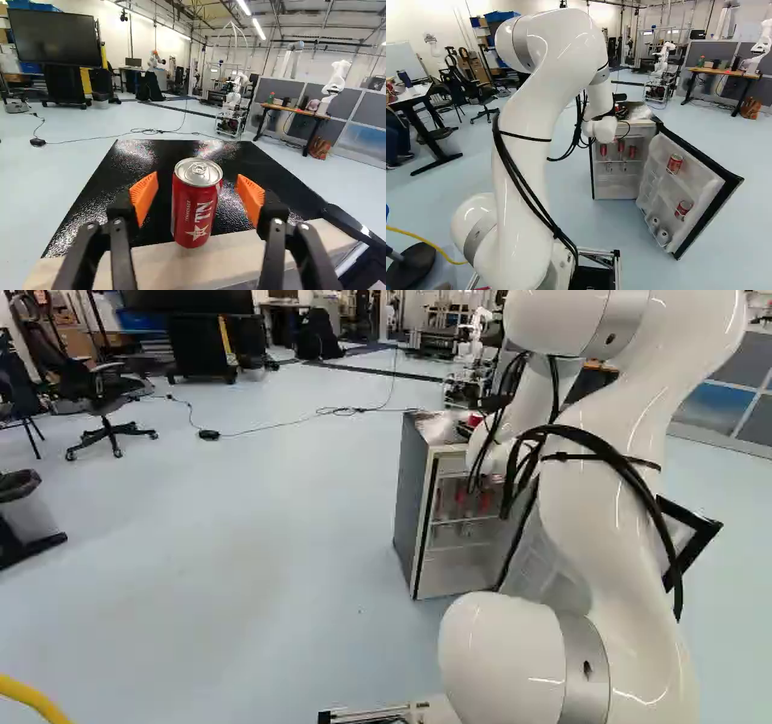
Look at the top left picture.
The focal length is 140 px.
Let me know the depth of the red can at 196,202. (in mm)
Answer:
160 mm from the camera.
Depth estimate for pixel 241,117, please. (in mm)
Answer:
Somewhere near 2879 mm.
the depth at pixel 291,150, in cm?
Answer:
About 278.8 cm.
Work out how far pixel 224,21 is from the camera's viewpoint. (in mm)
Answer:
The camera is 6693 mm from pixel 224,21.
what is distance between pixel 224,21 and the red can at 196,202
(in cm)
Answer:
I'd say 908.5 cm.
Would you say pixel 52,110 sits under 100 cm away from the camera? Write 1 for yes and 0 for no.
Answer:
0
